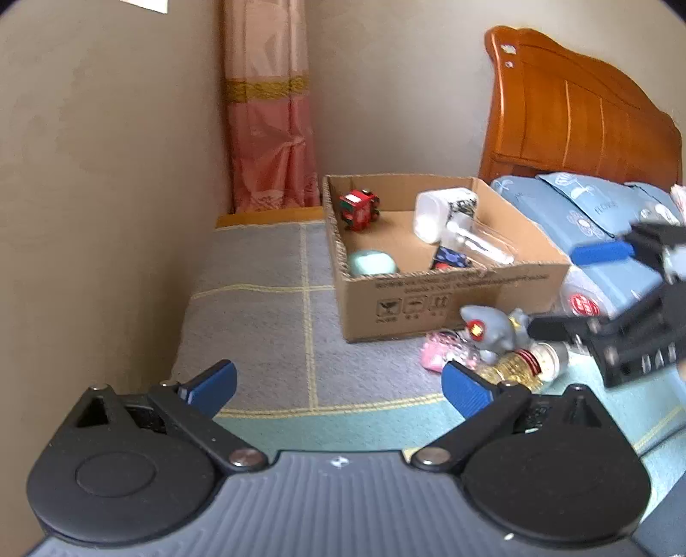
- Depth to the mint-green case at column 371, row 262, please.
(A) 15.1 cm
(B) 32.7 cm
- B
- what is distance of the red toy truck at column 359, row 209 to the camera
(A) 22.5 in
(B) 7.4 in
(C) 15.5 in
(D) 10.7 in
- C
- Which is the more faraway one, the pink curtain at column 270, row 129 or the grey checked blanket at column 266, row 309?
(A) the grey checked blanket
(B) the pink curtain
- B
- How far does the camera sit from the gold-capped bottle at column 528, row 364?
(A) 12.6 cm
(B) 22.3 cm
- B
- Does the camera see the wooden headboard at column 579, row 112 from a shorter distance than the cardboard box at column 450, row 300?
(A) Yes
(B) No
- B
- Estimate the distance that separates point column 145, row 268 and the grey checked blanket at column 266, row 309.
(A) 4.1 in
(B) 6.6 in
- B
